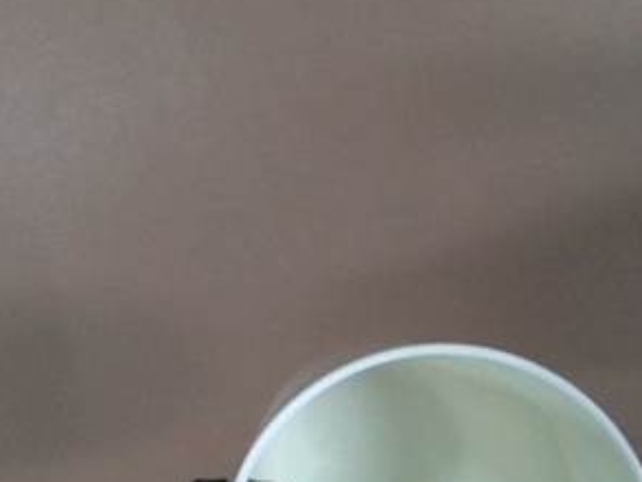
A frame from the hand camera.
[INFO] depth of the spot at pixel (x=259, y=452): 5.8in
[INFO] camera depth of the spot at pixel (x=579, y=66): 14.4in
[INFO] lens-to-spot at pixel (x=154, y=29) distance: 14.1in
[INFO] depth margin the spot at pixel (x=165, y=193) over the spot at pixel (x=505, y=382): 7.5in
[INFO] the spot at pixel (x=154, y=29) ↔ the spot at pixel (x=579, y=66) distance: 7.1in
